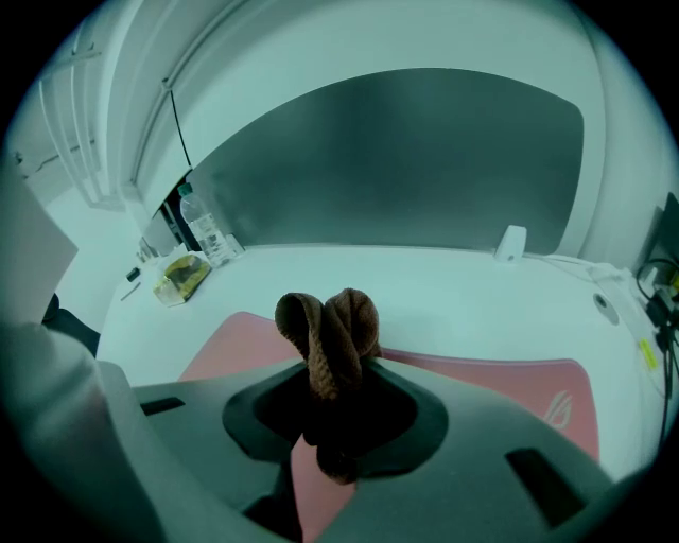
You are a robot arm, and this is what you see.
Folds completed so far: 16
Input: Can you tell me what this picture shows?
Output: A gripper holds a bunched-up brown cloth above a white desk with a pink mat, with a clear bottle and a yellowish packet off to the left.
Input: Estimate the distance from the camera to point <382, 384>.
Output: 7.3cm
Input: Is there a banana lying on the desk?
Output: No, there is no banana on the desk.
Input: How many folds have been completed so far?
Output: 16 folds
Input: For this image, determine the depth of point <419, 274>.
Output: 20.6cm
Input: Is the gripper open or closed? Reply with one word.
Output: Closed
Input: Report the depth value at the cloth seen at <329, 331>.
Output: 8.8cm
